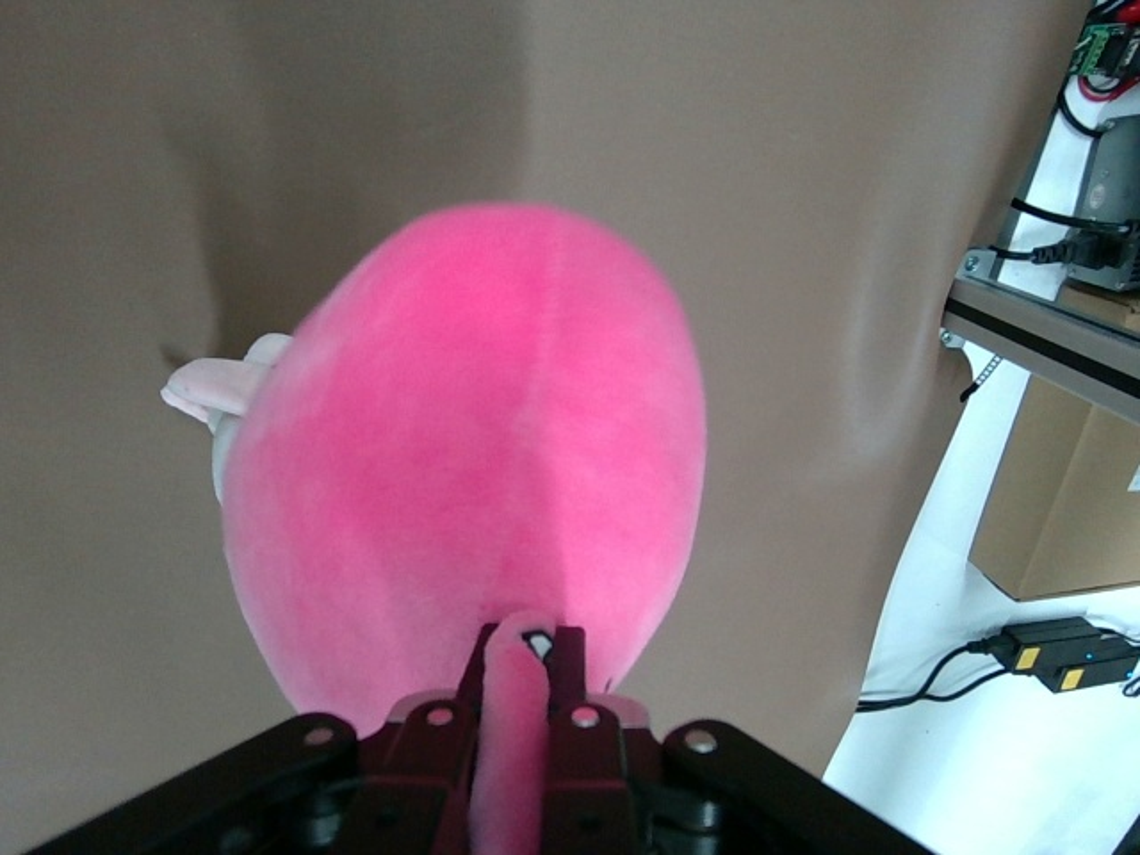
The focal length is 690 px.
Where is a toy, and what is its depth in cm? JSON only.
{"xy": [465, 447], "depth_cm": 18.4}
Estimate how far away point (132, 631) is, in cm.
54.4
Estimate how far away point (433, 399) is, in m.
0.19
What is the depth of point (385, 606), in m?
0.17
